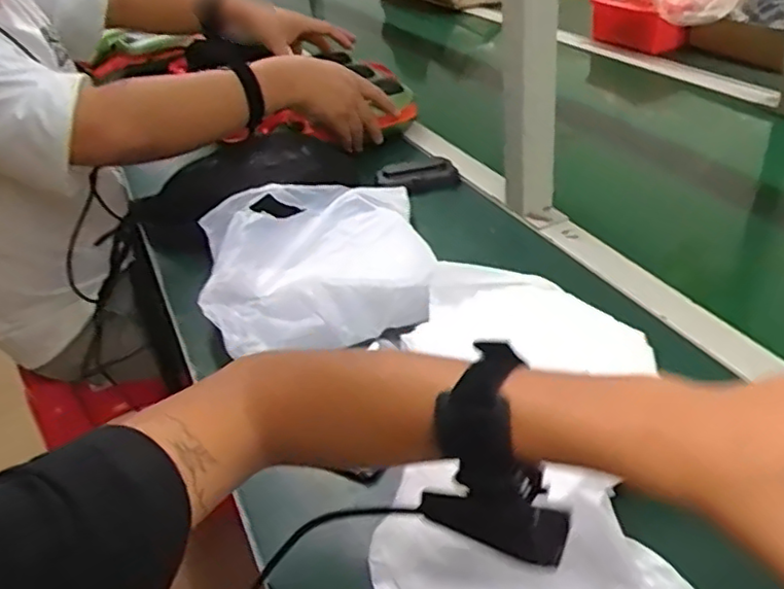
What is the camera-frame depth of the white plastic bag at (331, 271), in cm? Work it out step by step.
Edge pixels: (211, 268), (435, 268)
Physical size parallel to the image plane ≈ 23.1 cm
Apparent size = 435 − 211 = 224 px
Focal length ≈ 660 px
Depth = focal length × physical size ÷ apparent size = 660 × 23.1 ÷ 224 = 68.1 cm
